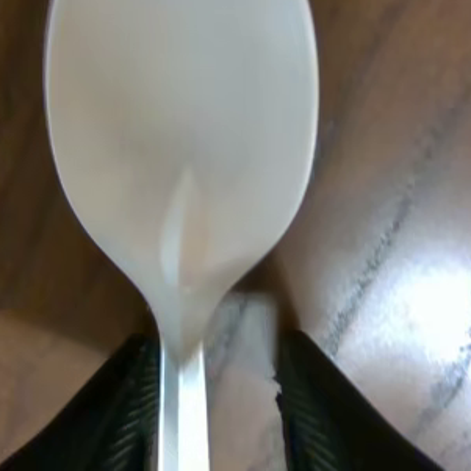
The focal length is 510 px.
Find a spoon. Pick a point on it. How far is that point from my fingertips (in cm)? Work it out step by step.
Where the fingertips would meet: at (208, 373), depth ≈ 9.5 cm
Spoon: at (180, 74), depth ≈ 6.9 cm
Forward = object depth - fingertip depth = 6.9 - 9.5 = -2.6 cm
Right of the fingertips ≈ -0.4 cm
Down from the fingertips ≈ -5.0 cm
Distance = sqrt(forward^2 + right^2 + down^2) = sqrt((-2.6)^2 + (-0.4)^2 + (-5.0)^2) = 5.6 cm
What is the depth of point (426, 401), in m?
0.095
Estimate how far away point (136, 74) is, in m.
0.069
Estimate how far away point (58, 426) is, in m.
0.060
